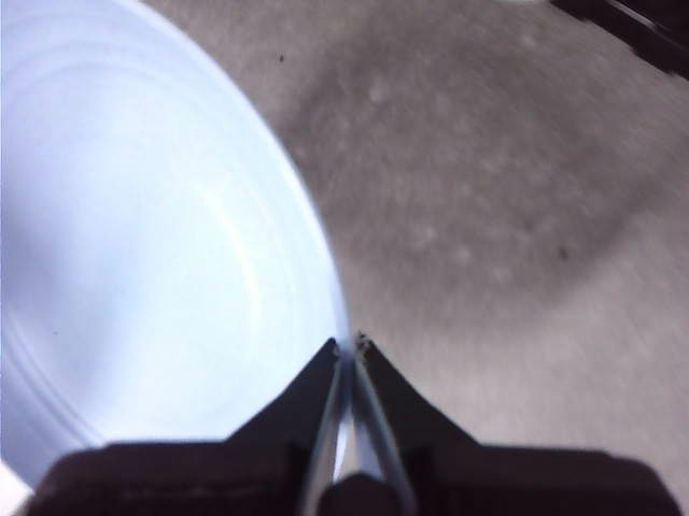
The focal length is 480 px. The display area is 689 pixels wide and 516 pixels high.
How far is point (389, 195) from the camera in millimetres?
304

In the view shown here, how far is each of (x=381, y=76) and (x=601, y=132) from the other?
0.129 m

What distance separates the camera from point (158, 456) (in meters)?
0.056

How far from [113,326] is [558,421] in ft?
0.795

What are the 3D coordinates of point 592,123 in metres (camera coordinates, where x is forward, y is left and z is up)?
(0.265, -0.130, 0.073)

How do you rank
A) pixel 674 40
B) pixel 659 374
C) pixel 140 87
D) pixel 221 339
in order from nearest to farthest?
1. pixel 140 87
2. pixel 221 339
3. pixel 674 40
4. pixel 659 374

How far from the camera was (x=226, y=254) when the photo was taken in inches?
6.61

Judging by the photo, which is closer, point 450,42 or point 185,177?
point 185,177

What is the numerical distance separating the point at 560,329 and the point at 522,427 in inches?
2.51

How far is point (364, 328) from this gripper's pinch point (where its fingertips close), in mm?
185

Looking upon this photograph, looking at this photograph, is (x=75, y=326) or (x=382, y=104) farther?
(x=382, y=104)

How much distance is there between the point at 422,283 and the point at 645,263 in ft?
0.398

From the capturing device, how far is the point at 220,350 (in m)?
0.178

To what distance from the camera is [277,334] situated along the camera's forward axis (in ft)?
0.548

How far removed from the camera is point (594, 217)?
268 millimetres

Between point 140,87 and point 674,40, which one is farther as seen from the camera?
point 674,40

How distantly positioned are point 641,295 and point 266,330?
20.9 cm

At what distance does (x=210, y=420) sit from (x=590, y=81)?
253 millimetres

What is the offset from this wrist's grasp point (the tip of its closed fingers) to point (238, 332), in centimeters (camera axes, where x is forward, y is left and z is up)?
(4.0, 4.1, -0.1)

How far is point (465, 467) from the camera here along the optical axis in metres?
0.056

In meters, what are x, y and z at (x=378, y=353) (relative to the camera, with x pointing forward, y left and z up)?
(0.121, -0.006, -0.024)

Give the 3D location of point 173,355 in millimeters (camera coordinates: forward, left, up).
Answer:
(185, 68, -38)

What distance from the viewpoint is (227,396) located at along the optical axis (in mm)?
180

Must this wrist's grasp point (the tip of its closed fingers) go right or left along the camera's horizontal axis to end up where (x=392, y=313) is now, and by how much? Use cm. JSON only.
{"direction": "right", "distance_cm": 2.5}

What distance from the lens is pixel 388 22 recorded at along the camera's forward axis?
0.295 meters

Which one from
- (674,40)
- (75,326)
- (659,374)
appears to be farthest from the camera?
(659,374)

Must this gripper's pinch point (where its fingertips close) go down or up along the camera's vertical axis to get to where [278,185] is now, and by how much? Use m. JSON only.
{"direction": "up", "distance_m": 0.048}
